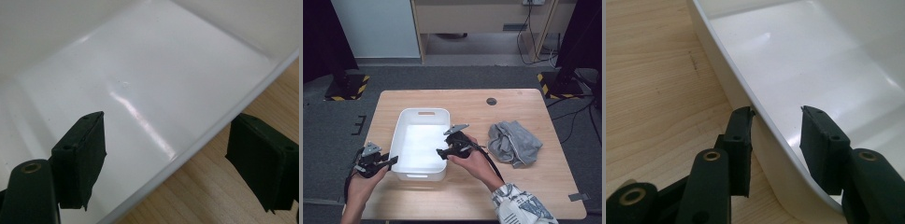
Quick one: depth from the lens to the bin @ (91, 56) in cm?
22.3
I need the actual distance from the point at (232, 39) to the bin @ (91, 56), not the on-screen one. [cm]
15.3
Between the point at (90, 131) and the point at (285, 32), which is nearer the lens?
point at (90, 131)
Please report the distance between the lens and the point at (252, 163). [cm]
7.9
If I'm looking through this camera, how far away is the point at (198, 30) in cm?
22.5
